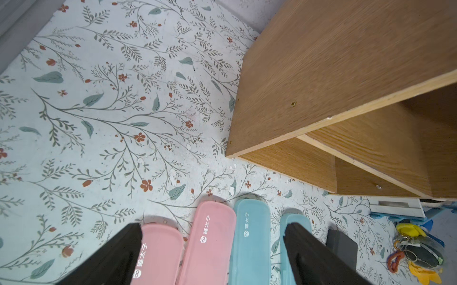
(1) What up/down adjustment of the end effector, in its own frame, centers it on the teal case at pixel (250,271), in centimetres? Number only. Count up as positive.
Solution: -21.8
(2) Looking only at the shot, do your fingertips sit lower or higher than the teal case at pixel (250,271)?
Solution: higher
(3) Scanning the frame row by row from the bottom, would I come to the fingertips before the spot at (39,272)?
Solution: no
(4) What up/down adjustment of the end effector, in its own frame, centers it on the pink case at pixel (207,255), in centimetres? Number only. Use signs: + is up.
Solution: -17.3
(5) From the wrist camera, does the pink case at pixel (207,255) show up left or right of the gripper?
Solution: left
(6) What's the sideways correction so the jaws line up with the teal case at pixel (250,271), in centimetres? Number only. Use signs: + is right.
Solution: +5.5
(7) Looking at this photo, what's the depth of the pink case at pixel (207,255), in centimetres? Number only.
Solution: 24.8
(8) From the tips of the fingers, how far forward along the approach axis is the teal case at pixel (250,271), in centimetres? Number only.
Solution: 8.4
